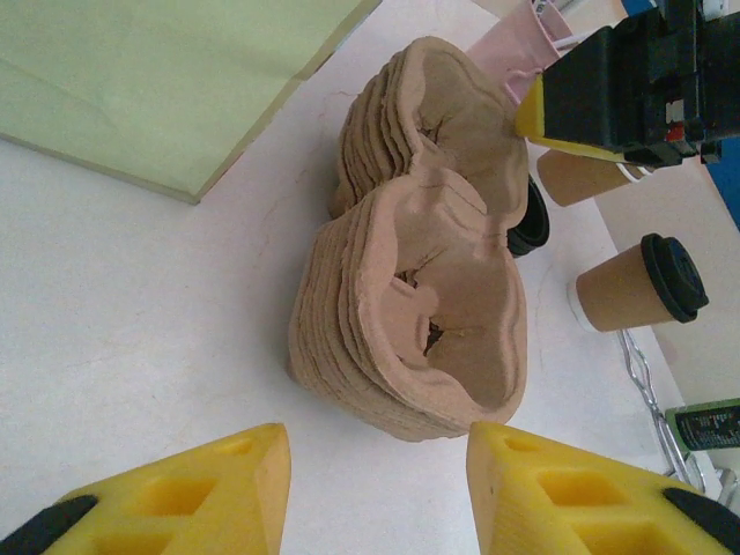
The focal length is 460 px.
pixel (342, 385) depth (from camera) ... 18.3cm
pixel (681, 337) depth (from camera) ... 63.6cm
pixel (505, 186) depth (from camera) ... 27.2cm
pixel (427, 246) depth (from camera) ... 23.2cm
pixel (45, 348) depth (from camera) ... 17.1cm
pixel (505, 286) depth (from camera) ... 23.1cm
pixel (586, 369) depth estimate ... 44.3cm
